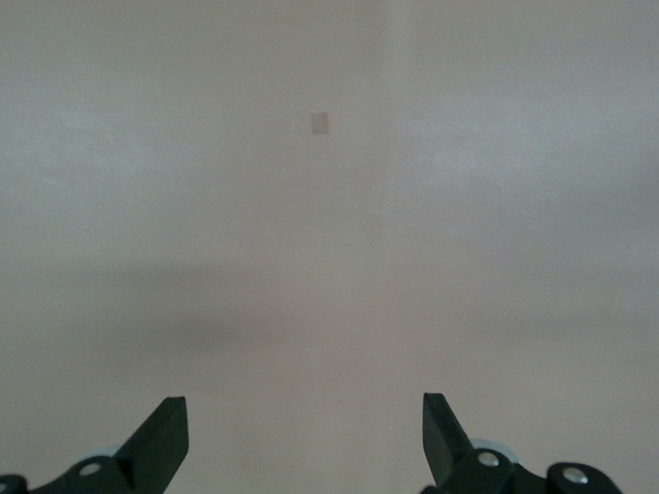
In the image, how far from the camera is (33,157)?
56.1 cm

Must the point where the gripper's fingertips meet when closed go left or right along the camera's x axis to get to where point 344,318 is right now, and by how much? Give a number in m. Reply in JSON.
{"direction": "right", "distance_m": 0.028}

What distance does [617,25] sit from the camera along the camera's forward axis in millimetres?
539

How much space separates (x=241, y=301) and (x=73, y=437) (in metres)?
0.35

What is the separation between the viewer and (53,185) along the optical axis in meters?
0.57

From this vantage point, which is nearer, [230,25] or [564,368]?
[230,25]

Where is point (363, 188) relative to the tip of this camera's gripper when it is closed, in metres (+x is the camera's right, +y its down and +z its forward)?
(0.055, -0.152, 0.407)

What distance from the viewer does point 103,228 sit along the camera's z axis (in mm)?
578

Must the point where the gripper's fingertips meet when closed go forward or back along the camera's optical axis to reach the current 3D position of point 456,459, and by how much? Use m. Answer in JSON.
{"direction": "back", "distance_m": 0.050}

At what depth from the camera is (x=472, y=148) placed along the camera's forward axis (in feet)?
1.85

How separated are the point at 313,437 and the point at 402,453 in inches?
5.66

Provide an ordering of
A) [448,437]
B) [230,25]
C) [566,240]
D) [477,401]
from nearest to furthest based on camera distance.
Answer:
[448,437] → [230,25] → [566,240] → [477,401]

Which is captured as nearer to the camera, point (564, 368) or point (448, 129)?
point (448, 129)

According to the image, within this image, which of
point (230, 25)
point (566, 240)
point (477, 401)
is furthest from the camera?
point (477, 401)

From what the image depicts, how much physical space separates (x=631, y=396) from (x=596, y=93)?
46.4 centimetres

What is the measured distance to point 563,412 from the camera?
0.62 metres

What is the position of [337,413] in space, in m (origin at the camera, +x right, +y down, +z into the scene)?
(0.007, 0.253, 0.622)

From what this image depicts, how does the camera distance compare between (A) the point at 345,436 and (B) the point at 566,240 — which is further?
(A) the point at 345,436

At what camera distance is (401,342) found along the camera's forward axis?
60.5 centimetres

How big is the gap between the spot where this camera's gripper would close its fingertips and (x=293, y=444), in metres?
0.53

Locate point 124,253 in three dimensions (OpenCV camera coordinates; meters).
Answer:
(-0.307, 0.003, 0.584)

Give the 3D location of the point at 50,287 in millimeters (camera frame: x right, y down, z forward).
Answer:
(-420, 54, 589)

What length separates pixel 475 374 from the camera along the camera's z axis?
0.61 meters

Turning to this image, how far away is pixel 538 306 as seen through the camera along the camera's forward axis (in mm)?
597

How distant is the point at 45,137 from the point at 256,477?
60.1cm

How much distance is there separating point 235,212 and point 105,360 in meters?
0.31

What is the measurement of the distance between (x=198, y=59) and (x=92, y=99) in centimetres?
15.9
